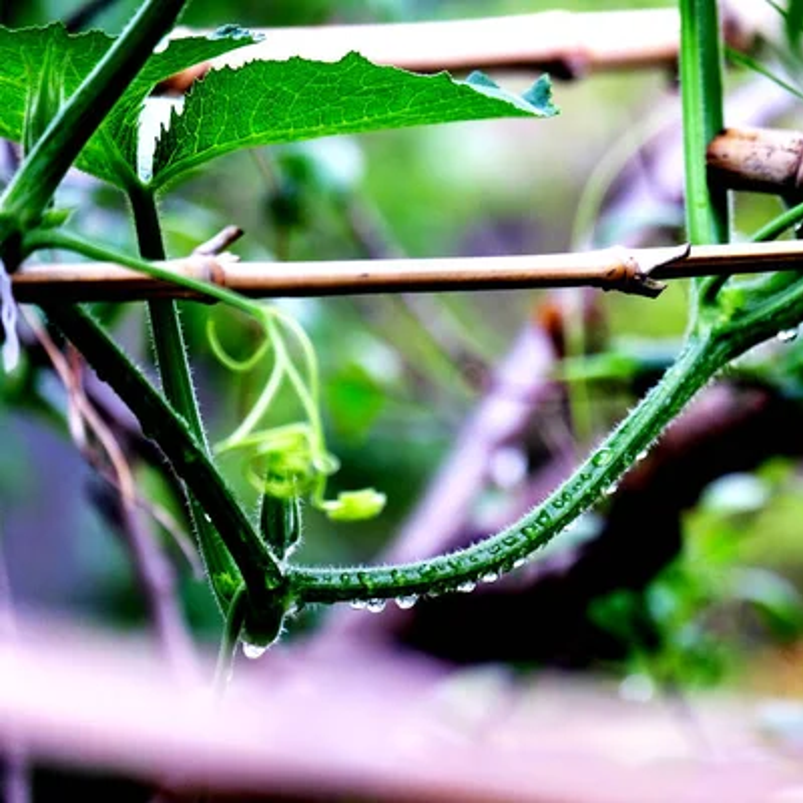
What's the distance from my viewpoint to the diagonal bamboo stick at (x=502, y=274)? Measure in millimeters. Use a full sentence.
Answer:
From where the picture was taken, the diagonal bamboo stick at (x=502, y=274) is about 511mm away.
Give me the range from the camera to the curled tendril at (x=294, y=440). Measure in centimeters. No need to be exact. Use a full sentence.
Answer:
Looking through the camera, the curled tendril at (x=294, y=440) is about 56cm away.
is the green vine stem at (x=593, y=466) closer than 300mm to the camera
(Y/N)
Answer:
N
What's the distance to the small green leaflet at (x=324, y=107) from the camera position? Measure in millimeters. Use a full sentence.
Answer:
The estimated depth of the small green leaflet at (x=324, y=107) from the camera is 542mm.
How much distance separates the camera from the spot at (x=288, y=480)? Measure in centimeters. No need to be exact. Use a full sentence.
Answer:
Along the camera's viewing axis, the spot at (x=288, y=480) is 55cm out.
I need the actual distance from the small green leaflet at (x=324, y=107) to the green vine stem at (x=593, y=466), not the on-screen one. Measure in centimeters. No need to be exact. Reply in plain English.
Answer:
Straight-line distance, the small green leaflet at (x=324, y=107) to the green vine stem at (x=593, y=466): 13cm.
